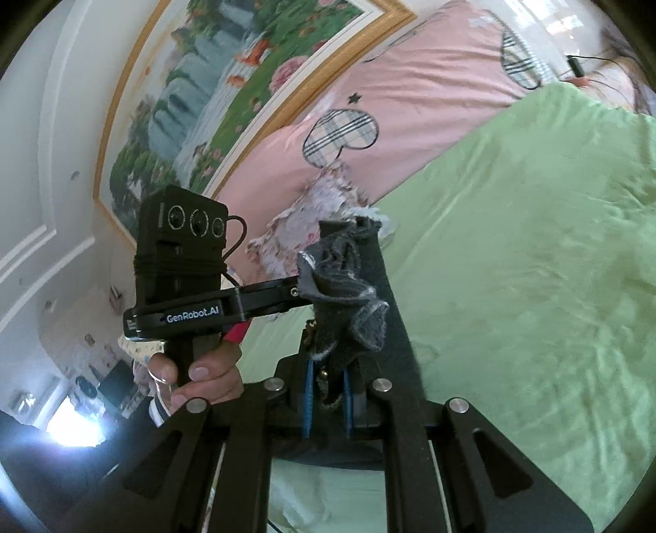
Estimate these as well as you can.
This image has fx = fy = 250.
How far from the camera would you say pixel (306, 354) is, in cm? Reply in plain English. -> I'd say 9.6 centimetres.
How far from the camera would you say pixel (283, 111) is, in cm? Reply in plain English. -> I'd say 76.9 centimetres.
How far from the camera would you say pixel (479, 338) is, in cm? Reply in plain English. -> I'd say 19.9 centimetres.
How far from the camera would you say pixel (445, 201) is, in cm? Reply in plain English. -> I'd say 45.2 centimetres.
